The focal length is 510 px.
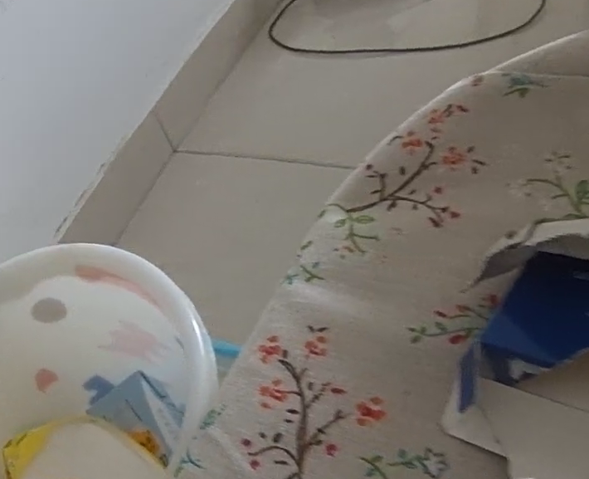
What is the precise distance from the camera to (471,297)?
0.707ft

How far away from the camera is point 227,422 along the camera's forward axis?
0.208 metres

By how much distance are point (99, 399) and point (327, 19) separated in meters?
0.795

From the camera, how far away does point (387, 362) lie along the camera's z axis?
20.9 centimetres

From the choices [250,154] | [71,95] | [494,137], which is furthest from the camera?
[250,154]

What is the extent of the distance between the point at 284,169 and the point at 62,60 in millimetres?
312

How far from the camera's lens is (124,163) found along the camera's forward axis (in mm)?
745

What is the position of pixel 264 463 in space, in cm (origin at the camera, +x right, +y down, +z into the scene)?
(-1.1, 7.9, 19.6)

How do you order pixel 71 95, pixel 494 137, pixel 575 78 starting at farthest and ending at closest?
pixel 71 95 > pixel 494 137 > pixel 575 78

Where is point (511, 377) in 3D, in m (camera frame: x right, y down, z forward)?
(0.067, 0.041, 0.168)

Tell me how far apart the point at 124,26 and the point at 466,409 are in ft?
2.236

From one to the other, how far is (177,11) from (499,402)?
0.768 m

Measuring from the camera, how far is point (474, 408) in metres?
0.180

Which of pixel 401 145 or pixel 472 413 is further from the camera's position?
pixel 401 145

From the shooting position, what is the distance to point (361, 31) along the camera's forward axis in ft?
3.030

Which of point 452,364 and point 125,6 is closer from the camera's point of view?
point 452,364

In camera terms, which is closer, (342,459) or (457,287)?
(342,459)

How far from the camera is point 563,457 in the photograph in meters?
0.154

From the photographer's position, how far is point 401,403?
0.198 m

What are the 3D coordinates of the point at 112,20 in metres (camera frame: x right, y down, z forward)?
(-0.228, -0.282, 0.683)

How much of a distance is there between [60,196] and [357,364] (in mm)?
544

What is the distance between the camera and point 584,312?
15.6cm
